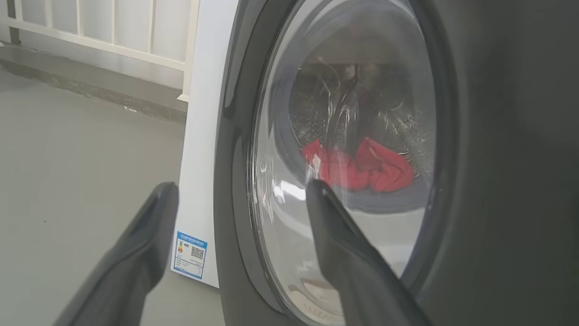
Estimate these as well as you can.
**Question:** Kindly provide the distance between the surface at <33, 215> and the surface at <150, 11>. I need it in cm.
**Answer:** 70.4 centimeters

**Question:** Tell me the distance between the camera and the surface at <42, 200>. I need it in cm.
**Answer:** 71.9 centimeters

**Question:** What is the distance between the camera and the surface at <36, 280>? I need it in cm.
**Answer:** 55.4 centimeters

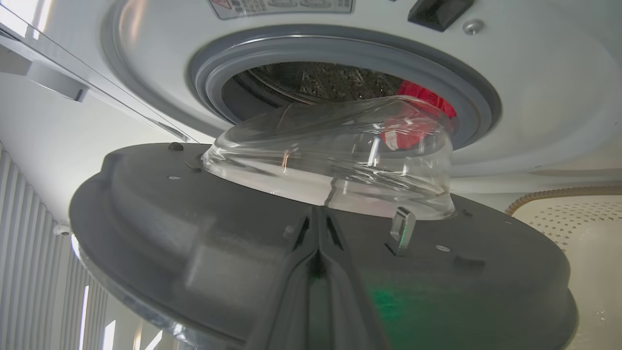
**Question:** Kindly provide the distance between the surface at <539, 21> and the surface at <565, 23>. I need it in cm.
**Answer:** 1.1 centimeters

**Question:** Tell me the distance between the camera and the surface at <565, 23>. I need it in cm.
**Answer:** 9.8 centimeters

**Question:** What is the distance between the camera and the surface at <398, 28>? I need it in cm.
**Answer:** 12.6 centimeters

